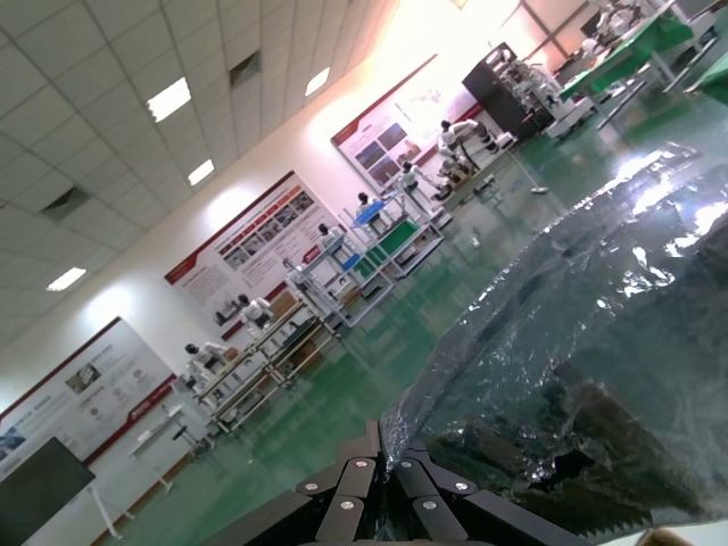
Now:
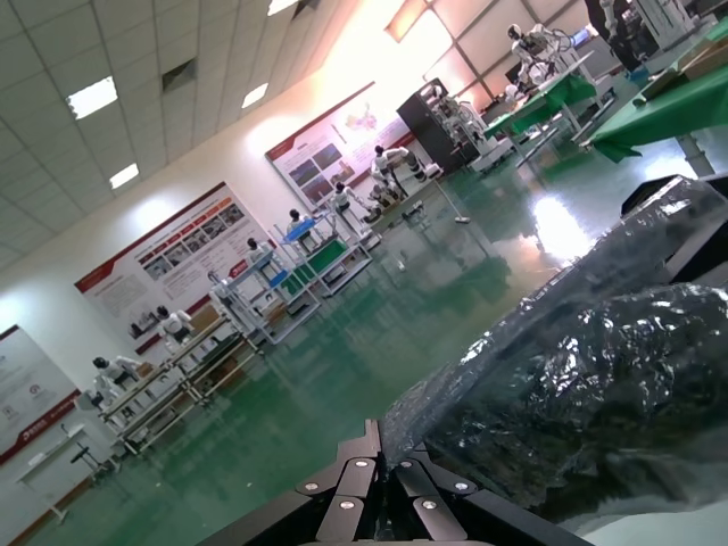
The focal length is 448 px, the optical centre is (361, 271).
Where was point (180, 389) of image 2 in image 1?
[264, 372]
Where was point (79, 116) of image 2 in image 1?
[158, 119]
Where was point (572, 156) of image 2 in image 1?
[664, 110]
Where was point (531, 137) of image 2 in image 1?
[614, 94]
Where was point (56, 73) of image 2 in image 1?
[136, 80]
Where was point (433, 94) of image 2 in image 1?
[501, 60]
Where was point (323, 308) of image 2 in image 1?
[397, 290]
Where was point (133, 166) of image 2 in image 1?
[208, 162]
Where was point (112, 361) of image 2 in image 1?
[201, 347]
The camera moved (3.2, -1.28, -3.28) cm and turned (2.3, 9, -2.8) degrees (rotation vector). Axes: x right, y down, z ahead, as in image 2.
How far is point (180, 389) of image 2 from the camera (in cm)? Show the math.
Same point in image 1: (264, 372)
Lens distortion: small
Without the rotation = (264, 372) rotated by (-2.3, -9, 2.8) degrees = (180, 390)
Shift in y = 390 - 389 = 1 px, too small to triangulate
Depth ≈ 679.3 cm
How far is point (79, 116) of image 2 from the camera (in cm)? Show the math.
Same point in image 1: (158, 119)
Lens distortion: small
Without the rotation = (158, 119) rotated by (-2.3, -9, 2.8) degrees = (78, 114)
Shift in y = 114 - 116 = -2 px, too small to triangulate
Depth ≈ 498.4 cm
